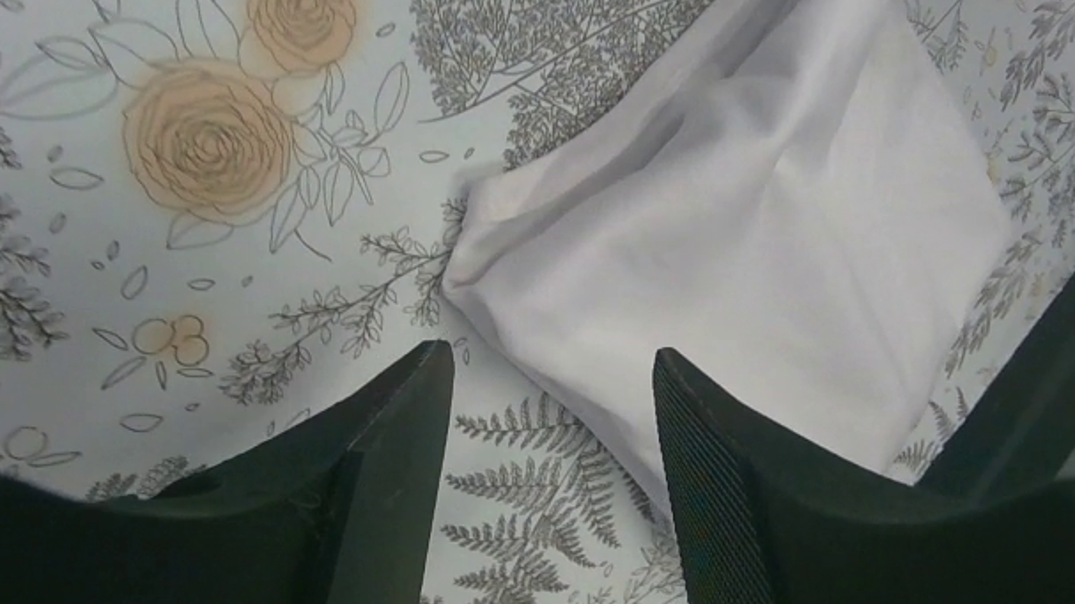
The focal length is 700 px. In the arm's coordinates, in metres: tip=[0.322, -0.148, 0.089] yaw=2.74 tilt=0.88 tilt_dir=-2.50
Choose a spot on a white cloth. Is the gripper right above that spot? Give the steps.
White cloth: pixel (781, 215)
Spot straight below the gripper: (424, 302)
Offset right in the image ~ 0.110 m
Offset up in the image ~ 0.026 m
Image right, in the arm's axes = (cos(yaw), sin(yaw)) = (cos(2.74), sin(2.74)) = (-0.920, 0.391)
Image up, in the arm's axes = (-sin(yaw), cos(yaw)) = (-0.391, -0.920)
Move = offset right * image right + offset up * image up = 0.110 * (-0.920, 0.391) + 0.026 * (-0.391, -0.920) = (-0.111, 0.019) m
Target = tip + move = (0.322, -0.148) + (-0.111, 0.019) = (0.211, -0.129) m
Length of the move = sqrt((-0.111)**2 + 0.019**2) = 0.113 m
Lined up (within 0.02 m)? 0.113 >= 0.02, so no
